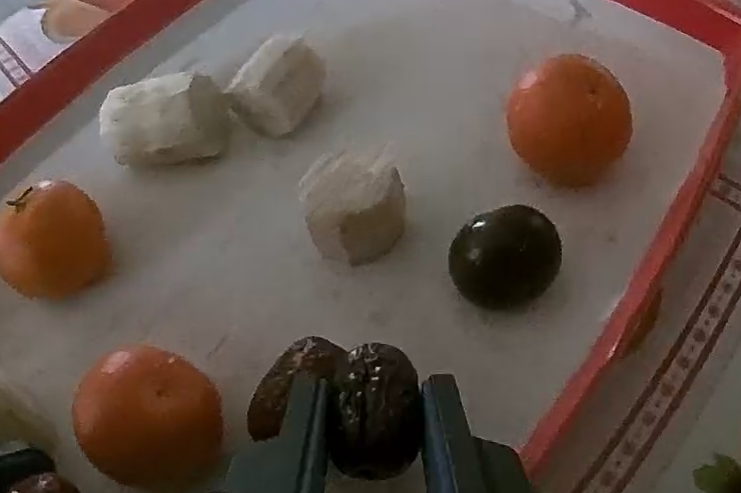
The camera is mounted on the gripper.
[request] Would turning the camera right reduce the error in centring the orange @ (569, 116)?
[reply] yes
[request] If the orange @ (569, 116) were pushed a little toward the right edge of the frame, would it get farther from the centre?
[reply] yes
